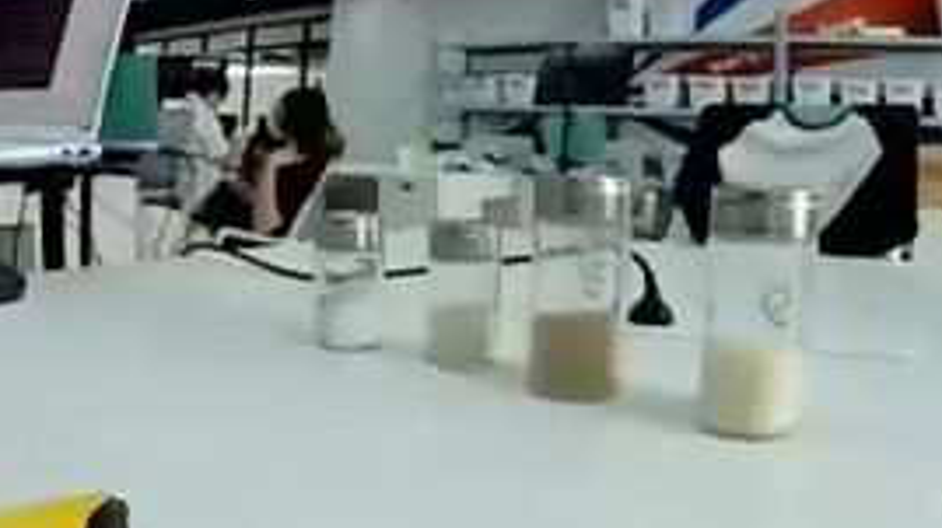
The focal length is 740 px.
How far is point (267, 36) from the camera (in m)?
5.597
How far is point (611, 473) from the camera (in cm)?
29.1
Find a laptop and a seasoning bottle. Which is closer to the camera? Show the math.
Laptop: pixel (47, 22), depth ≈ 74.7 cm
Seasoning bottle: pixel (765, 225), depth ≈ 32.2 cm
Comparison: 32.2 < 74.7
Answer: seasoning bottle
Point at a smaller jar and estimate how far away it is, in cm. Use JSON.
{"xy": [351, 250], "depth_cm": 45.2}
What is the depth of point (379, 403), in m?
0.363
